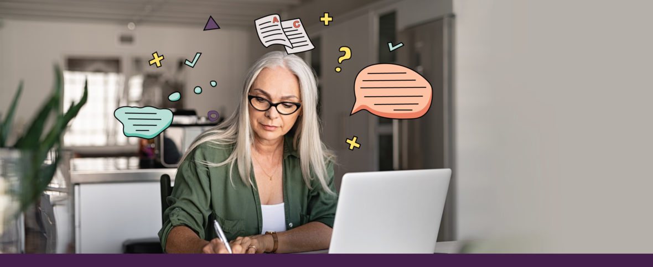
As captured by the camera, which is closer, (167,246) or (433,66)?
(167,246)

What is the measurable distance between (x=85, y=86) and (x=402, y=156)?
380 centimetres

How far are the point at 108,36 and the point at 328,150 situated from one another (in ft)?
24.8

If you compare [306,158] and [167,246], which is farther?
[306,158]

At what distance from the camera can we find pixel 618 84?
1548mm

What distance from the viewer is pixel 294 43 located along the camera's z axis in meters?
1.79

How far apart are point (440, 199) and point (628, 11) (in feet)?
2.37

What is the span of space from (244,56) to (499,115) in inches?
254

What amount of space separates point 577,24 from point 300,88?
852 millimetres

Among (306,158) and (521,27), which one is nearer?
(306,158)

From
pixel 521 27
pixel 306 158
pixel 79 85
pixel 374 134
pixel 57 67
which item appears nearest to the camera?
pixel 57 67

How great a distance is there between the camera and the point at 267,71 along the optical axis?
1873 millimetres

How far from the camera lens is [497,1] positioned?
380 centimetres

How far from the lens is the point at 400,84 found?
1.84m

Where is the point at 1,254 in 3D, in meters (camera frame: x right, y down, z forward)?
(-0.50, 0.19, 0.92)

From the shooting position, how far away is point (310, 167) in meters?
2.04

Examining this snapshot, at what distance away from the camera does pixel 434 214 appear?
1.42 metres

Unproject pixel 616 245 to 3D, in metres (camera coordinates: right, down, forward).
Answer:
(0.73, 0.28, 1.50)

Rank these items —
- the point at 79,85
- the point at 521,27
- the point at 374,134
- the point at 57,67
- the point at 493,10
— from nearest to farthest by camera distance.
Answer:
the point at 57,67 < the point at 521,27 < the point at 493,10 < the point at 374,134 < the point at 79,85

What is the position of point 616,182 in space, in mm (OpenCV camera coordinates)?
(755, 127, 1544)

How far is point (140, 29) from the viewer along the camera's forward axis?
355 inches

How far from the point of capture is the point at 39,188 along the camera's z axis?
93 centimetres

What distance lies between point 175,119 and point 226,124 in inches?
55.0
